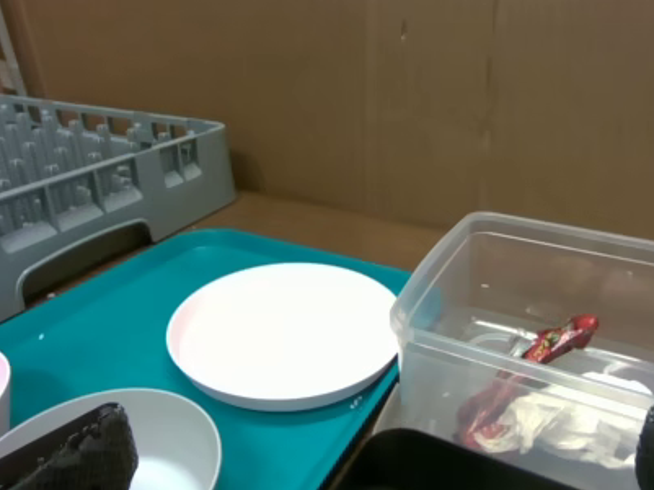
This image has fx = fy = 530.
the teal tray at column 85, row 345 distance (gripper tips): 16 inches
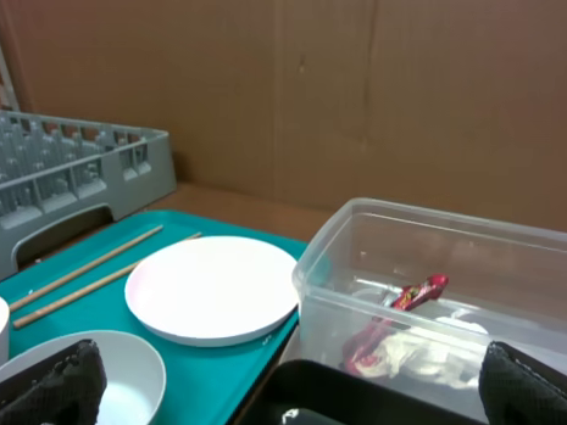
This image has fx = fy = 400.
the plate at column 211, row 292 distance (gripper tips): 13 inches
